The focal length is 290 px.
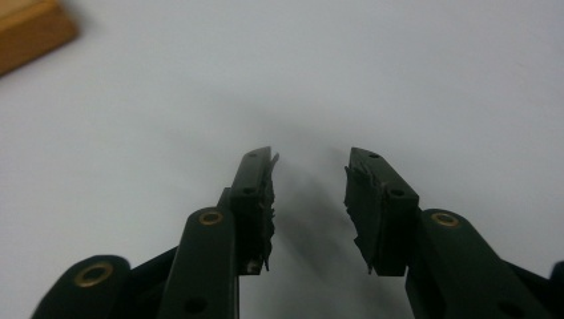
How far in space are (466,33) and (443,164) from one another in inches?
4.23

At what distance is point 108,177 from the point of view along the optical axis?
0.17 m

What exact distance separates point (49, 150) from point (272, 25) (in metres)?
0.16

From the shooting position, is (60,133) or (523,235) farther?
(60,133)

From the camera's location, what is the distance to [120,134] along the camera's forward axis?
175mm

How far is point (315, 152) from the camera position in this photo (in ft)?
0.56

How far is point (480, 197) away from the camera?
0.16 meters

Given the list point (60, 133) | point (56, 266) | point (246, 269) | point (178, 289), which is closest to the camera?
point (178, 289)

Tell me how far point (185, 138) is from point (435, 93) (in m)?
0.16

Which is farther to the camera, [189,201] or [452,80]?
[452,80]

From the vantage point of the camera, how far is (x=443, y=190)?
16.4cm

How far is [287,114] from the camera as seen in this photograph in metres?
0.18

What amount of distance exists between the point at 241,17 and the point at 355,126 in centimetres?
11.7

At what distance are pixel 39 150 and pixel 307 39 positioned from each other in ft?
0.61

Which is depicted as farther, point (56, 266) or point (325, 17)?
point (325, 17)

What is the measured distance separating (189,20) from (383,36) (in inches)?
5.53

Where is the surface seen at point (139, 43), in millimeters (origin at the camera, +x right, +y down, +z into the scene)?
(-100, -82, 202)

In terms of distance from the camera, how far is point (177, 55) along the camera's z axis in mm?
198

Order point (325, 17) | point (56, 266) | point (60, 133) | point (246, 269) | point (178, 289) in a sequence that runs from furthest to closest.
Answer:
point (325, 17), point (60, 133), point (56, 266), point (246, 269), point (178, 289)

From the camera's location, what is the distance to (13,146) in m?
0.17

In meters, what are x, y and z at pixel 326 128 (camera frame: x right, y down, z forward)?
(0.028, -0.019, 0.178)

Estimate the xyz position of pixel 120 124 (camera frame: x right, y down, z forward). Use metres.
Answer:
(-0.099, -0.022, 0.178)

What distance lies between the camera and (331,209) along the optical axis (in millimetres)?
160
